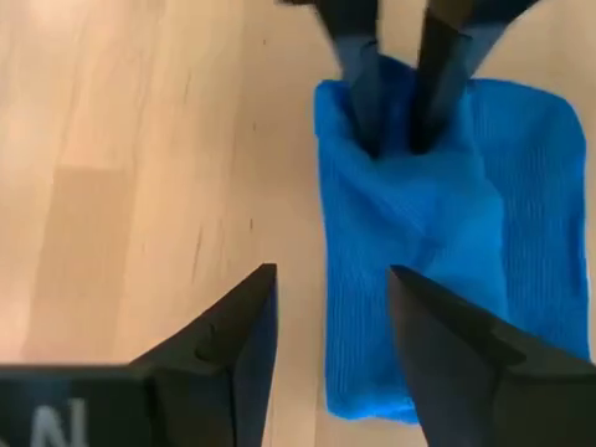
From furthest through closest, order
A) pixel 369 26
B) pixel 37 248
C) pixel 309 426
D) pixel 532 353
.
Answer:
1. pixel 37 248
2. pixel 309 426
3. pixel 369 26
4. pixel 532 353

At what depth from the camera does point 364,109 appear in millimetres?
164

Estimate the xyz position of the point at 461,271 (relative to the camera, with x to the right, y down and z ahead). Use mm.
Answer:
(60, 18, 150)

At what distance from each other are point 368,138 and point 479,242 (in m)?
0.062

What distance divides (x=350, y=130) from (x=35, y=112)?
0.169m

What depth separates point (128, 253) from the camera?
0.189m

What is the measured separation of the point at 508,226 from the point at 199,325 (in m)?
0.141

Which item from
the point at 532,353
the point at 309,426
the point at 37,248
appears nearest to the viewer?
the point at 532,353

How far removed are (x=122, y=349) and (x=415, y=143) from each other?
15.9cm

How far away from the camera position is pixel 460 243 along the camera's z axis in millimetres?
152

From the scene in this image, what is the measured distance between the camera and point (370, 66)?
0.487 ft

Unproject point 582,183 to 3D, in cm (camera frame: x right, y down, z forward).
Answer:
(11.6, -1.6, 16.5)

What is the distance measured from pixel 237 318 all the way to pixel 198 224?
119 millimetres

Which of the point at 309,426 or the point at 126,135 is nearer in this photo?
the point at 309,426

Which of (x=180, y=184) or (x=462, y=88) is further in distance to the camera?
(x=180, y=184)

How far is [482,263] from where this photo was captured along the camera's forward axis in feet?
0.497

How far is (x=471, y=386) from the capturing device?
6.5cm

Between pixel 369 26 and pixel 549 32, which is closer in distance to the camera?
pixel 369 26

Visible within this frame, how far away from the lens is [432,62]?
0.159 meters

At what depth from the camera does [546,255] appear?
6.35 inches

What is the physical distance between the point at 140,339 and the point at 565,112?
20.8 cm

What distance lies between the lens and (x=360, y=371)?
15.5cm

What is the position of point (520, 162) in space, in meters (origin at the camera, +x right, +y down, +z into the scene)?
(0.093, -0.026, 0.171)
